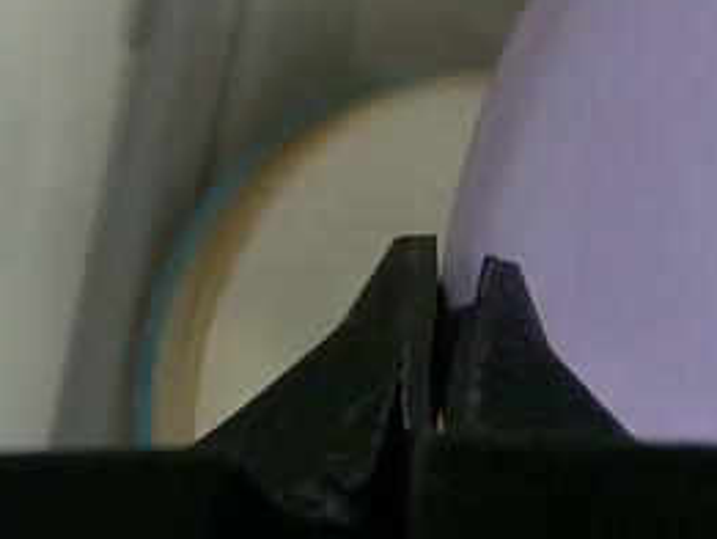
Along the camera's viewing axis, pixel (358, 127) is 14 inches out.
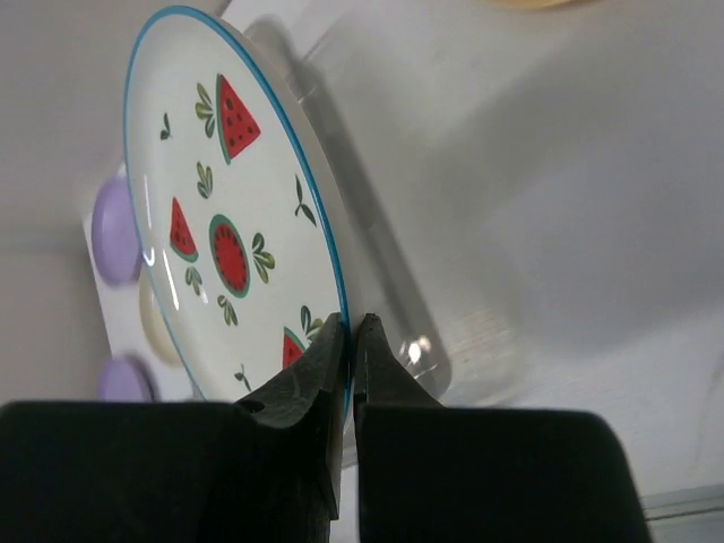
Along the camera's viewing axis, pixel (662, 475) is 12 inches out.
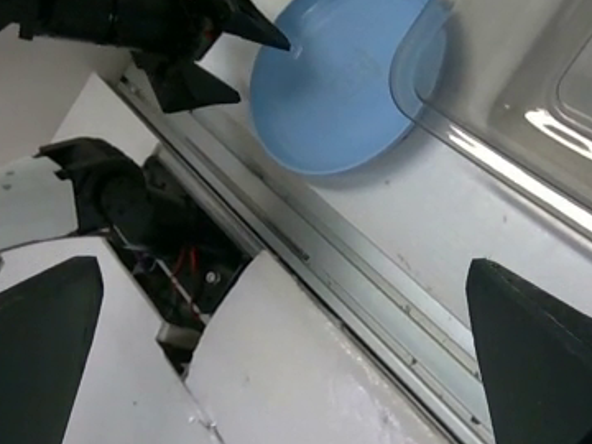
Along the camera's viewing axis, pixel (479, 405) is 17 inches out.
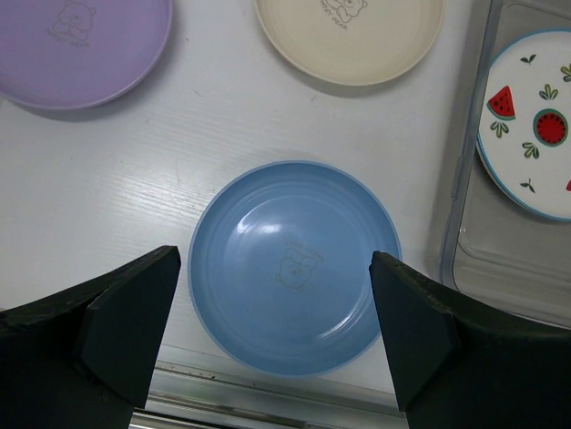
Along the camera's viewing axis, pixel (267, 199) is 14 inches out.
